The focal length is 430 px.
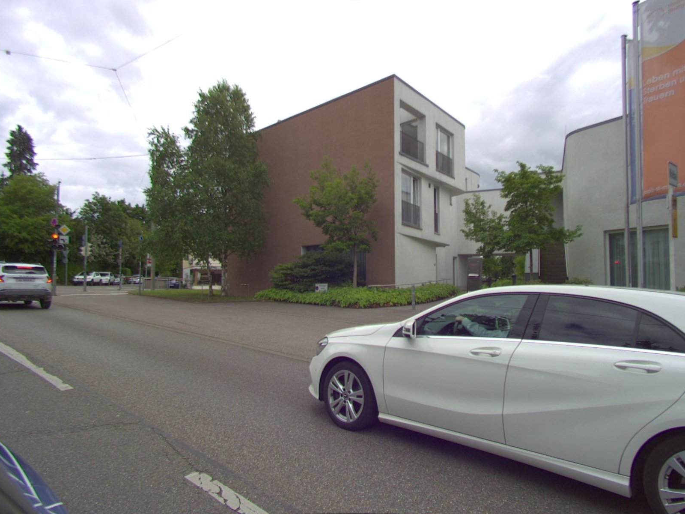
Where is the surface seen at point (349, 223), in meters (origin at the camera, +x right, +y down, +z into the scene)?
(0.31, -1.36, 17.74)

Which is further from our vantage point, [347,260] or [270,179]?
[270,179]

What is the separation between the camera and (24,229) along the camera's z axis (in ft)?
145

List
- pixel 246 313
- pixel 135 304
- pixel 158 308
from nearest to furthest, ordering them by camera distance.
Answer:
pixel 246 313, pixel 158 308, pixel 135 304

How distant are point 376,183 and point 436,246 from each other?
6.65 meters

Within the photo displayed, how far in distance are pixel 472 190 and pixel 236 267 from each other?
794 inches

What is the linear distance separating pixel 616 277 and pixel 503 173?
6.09 metres

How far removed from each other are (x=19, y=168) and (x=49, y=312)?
62197 millimetres

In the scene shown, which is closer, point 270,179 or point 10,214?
point 270,179

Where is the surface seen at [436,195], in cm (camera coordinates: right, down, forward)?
(521, -330, 2355)

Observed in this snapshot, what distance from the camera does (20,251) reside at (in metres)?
44.2

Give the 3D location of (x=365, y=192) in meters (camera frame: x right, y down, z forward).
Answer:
(1.01, -2.71, 18.36)

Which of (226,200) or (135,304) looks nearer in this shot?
(135,304)

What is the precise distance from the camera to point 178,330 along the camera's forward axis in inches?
451

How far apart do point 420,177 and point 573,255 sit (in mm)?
7920

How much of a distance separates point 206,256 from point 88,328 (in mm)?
12198

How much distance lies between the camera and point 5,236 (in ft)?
143

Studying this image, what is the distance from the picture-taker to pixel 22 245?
43.9 metres

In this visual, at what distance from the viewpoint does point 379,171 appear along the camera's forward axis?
19.6 metres

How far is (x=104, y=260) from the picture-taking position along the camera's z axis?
5600 cm

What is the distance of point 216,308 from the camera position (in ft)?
58.7

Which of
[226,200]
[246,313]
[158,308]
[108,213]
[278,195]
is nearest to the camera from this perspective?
[246,313]

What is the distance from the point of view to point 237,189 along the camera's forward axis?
20.7 meters
